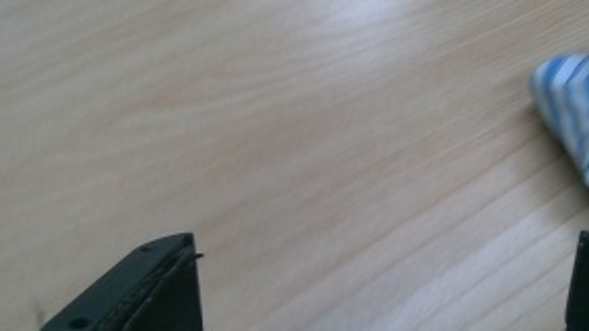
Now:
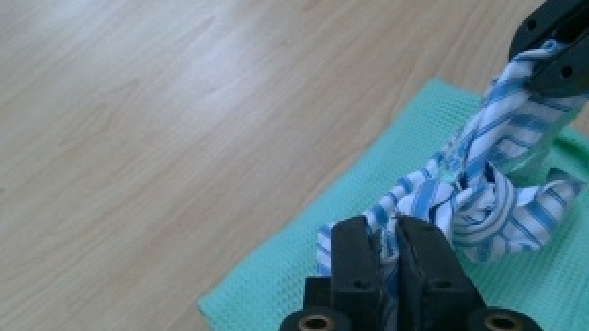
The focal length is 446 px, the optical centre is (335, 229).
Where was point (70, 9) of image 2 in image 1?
out of view
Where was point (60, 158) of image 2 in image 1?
out of view
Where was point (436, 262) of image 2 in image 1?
on the gripper
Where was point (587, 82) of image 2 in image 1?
moved
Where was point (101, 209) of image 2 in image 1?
[376, 15]
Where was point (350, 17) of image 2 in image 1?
out of view
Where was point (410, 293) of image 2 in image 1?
on the gripper
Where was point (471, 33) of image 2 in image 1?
out of view
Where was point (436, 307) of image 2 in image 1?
on the gripper
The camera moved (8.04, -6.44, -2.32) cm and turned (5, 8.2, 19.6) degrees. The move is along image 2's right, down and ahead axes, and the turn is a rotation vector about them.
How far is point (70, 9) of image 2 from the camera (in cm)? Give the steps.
In image 1: out of view, so can't triangulate
Depth ≈ 32.6 cm
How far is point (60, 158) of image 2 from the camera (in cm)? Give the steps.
In image 1: out of view, so can't triangulate
Depth ≈ 25.0 cm
